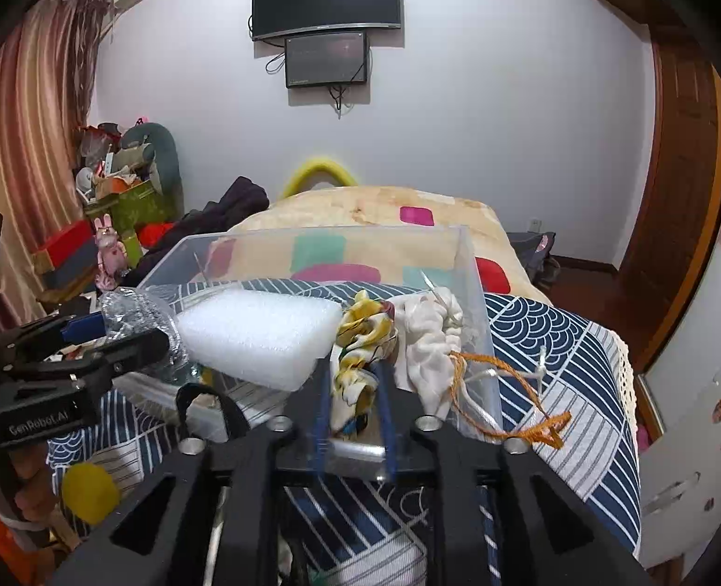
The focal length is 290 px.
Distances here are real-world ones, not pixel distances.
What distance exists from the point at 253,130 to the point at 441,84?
99.9cm

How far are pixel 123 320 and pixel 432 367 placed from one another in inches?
7.96

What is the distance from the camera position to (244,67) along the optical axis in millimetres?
1071

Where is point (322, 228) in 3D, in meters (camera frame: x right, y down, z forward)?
(-0.030, -0.051, 0.221)

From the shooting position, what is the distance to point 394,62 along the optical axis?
1.056 meters

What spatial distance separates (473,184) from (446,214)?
0.877m

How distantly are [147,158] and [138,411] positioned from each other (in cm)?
167.3

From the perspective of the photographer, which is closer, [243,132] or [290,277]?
[290,277]

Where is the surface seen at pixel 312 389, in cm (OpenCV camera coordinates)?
(-1.6, 3.3, 9.4)

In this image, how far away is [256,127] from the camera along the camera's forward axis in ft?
4.212

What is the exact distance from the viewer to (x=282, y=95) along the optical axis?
118.3cm

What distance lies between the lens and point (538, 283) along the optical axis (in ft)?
4.672

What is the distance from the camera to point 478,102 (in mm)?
1132

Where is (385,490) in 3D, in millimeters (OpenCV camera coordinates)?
(15, 112, 136)

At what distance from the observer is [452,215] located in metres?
0.714

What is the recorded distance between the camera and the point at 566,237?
4.925ft

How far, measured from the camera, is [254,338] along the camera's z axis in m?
0.162

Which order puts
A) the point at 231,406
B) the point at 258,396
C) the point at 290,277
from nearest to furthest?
1. the point at 231,406
2. the point at 258,396
3. the point at 290,277

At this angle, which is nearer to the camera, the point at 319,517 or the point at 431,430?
the point at 431,430

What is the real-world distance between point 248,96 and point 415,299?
1582 millimetres

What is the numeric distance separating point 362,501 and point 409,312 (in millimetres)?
110

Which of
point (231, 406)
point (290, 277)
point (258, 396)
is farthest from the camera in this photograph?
point (290, 277)
